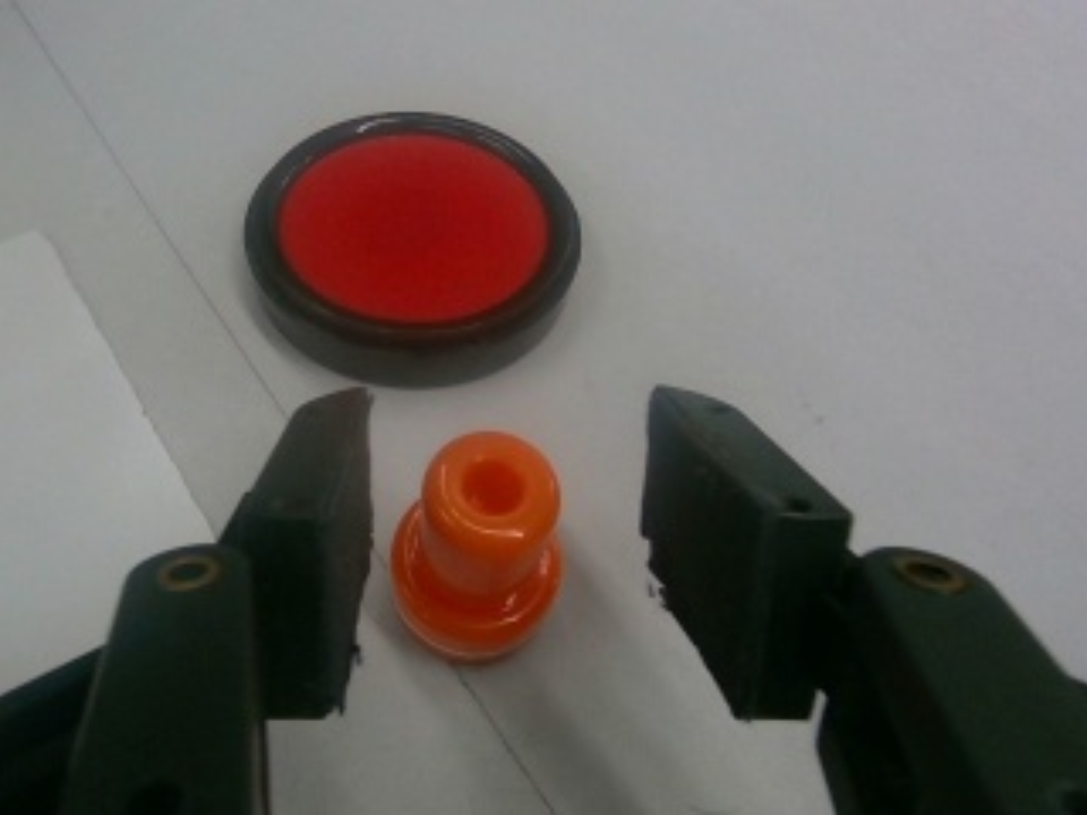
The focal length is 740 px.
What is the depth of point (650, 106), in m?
0.196
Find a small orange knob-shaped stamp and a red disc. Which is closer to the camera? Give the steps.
Small orange knob-shaped stamp: pixel (477, 568), depth ≈ 9.5 cm
Red disc: pixel (412, 229), depth ≈ 15.2 cm
Compare the depths: 9.5 < 15.2
Closer: small orange knob-shaped stamp
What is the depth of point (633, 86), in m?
0.201
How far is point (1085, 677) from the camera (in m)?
0.120
